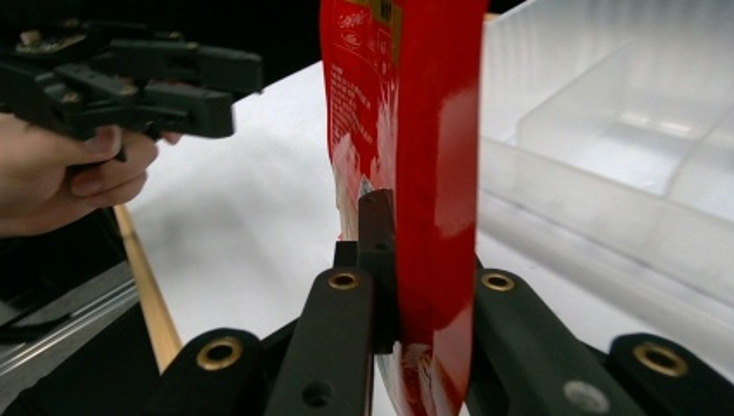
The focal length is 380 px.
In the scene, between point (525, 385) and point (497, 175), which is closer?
point (525, 385)

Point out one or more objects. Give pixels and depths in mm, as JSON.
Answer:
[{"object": "red pouch", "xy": [433, 130], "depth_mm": 54}]

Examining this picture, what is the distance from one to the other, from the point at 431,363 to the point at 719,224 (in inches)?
6.06

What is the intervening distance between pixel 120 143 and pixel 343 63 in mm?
154

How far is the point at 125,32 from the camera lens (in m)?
0.23

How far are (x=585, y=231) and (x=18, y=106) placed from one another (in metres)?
0.30

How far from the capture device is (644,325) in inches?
6.89

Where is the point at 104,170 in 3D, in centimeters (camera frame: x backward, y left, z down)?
(-22.7, 15.9, -2.3)

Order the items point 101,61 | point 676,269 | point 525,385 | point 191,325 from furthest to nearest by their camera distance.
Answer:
point 191,325 > point 101,61 > point 676,269 > point 525,385

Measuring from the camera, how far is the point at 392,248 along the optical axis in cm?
8.5

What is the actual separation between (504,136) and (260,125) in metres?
0.27

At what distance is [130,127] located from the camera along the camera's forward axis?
0.18 metres

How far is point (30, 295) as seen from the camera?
1242mm

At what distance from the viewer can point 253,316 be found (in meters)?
0.23

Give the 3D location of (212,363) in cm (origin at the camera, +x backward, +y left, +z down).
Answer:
(-5.9, 2.4, 2.4)

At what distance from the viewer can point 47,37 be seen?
0.20 meters

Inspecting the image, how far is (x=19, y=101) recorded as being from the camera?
0.578ft

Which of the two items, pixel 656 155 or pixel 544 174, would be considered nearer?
pixel 544 174
